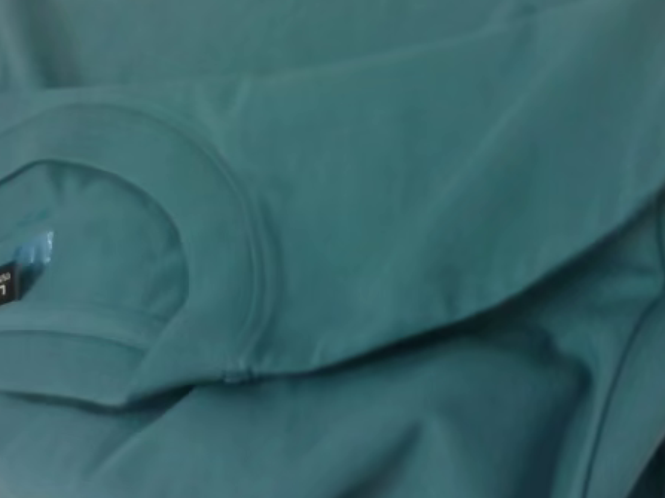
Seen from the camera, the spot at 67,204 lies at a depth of 34.9 centimeters.
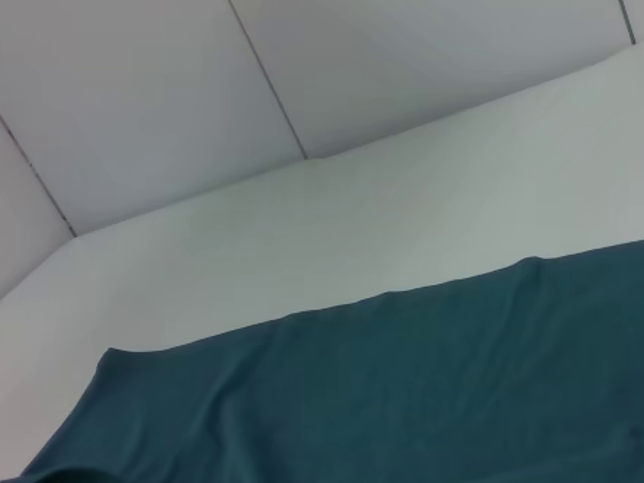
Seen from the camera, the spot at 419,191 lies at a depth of 81.2 centimeters.
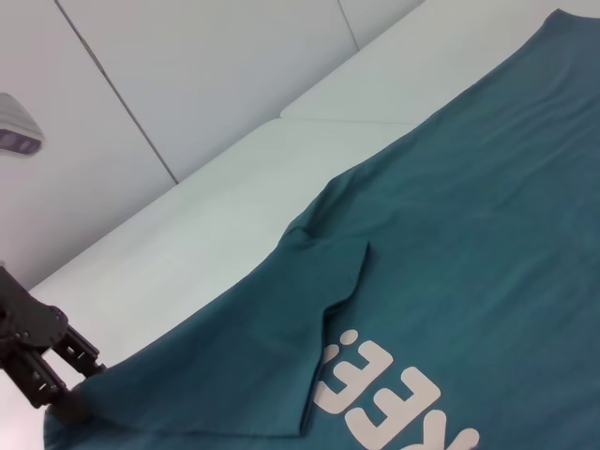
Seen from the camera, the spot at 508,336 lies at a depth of 32.5 centimeters.
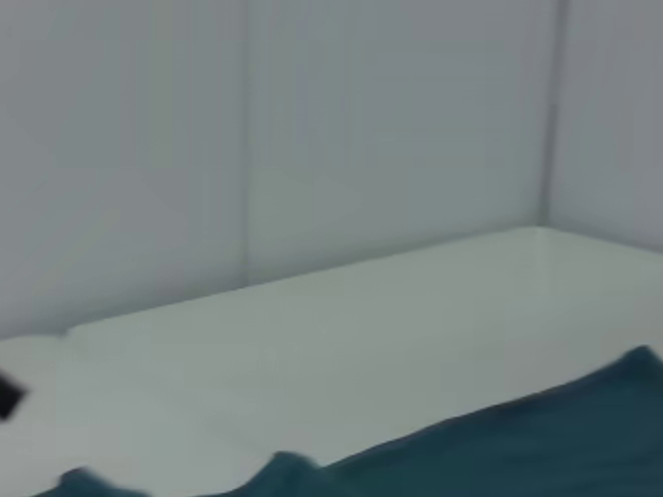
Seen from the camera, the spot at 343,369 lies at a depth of 91.6 centimeters.
